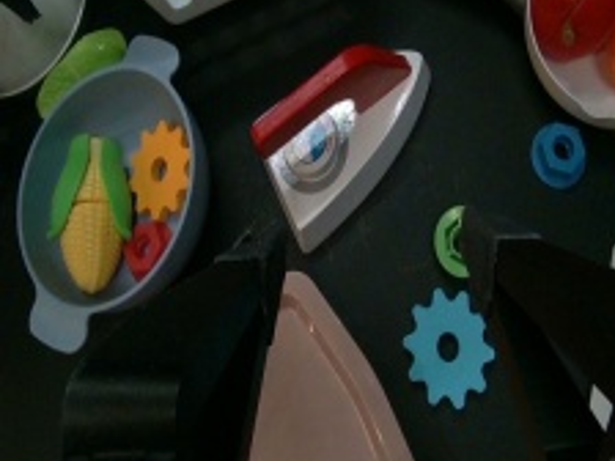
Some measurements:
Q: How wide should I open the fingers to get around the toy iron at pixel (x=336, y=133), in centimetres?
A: about 7.5 cm
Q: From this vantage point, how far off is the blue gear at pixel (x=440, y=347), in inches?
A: about 10.1 in
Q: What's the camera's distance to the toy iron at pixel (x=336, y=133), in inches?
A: about 10.4 in
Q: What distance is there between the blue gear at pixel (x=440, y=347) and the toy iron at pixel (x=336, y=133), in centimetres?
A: about 11.5 cm
